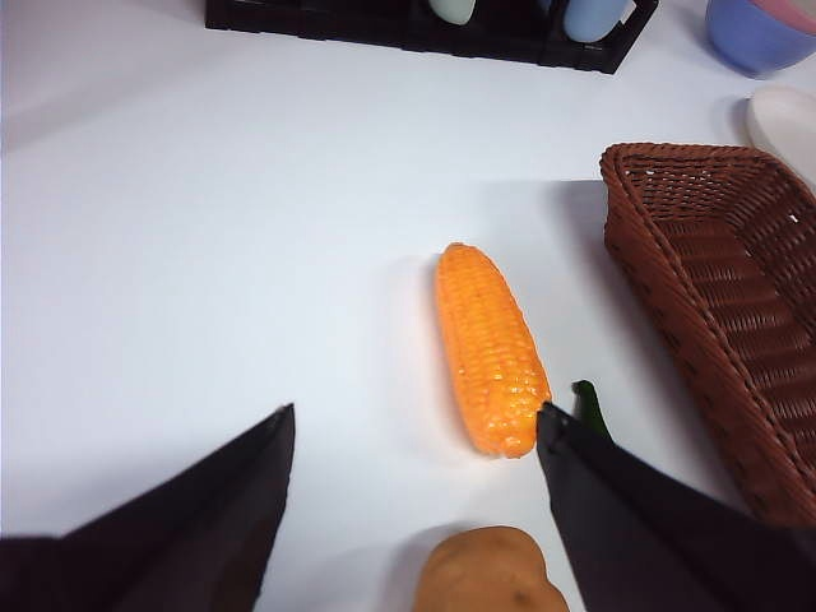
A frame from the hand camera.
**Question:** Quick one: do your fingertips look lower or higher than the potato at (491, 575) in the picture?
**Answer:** In the picture, the fingertips appear higher than the potato at (491, 575).

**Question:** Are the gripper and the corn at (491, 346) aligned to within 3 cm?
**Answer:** Nope

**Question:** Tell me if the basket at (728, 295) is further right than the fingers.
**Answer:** Yep

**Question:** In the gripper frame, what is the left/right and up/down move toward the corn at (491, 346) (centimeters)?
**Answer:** The gripper should go 3.9 cm right and 5.4 cm down.

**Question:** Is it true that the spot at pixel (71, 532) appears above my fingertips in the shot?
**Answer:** Nope.

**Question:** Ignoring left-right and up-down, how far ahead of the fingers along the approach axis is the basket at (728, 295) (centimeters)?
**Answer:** Approx. 29.1 cm.

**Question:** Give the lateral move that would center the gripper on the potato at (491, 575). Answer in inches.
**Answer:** About 1.2 in right.

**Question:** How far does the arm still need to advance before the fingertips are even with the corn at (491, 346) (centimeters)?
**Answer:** Approximately 16.3 cm.

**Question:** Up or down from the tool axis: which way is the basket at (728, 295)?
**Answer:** It's down.

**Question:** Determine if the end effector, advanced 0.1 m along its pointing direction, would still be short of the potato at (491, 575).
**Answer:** Nope

